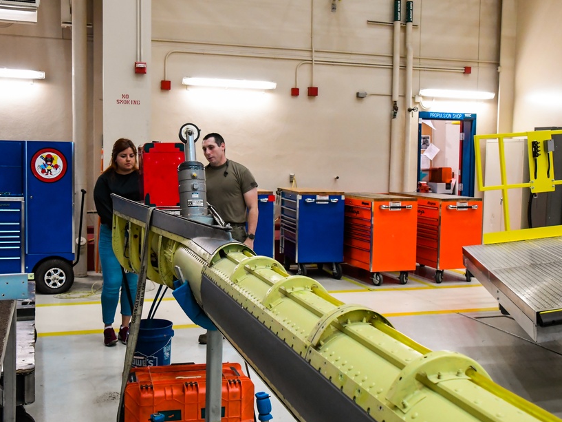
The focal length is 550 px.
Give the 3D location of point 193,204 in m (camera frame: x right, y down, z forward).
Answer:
(-0.39, -0.03, 2.44)

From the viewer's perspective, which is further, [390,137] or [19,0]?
[390,137]

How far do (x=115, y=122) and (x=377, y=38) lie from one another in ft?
14.6

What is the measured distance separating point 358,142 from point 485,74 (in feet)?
8.55

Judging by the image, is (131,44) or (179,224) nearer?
(179,224)

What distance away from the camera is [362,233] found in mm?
6976

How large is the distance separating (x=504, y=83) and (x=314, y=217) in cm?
455

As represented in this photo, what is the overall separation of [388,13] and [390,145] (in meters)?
2.07

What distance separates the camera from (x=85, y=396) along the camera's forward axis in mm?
3500

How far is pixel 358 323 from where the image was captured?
128 cm

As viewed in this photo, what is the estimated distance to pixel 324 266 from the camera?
7.80m

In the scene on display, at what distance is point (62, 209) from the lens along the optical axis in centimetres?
611

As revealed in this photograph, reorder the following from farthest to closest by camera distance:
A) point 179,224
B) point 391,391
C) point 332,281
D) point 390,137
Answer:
1. point 390,137
2. point 332,281
3. point 179,224
4. point 391,391

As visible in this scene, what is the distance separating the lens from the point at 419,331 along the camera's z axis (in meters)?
4.97

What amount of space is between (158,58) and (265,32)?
5.38 ft

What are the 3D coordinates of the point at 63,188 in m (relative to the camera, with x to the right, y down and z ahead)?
(-2.39, -0.25, 6.10)

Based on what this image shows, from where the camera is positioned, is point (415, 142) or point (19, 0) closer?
point (19, 0)

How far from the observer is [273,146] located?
8.33 meters

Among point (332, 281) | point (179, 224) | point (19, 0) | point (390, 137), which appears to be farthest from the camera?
point (390, 137)

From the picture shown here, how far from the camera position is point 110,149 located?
6180 mm

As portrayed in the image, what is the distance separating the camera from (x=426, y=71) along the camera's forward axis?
893 cm

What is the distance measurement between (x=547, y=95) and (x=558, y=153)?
1.03m

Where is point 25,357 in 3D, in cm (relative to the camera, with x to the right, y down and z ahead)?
(-101, 58, 220)
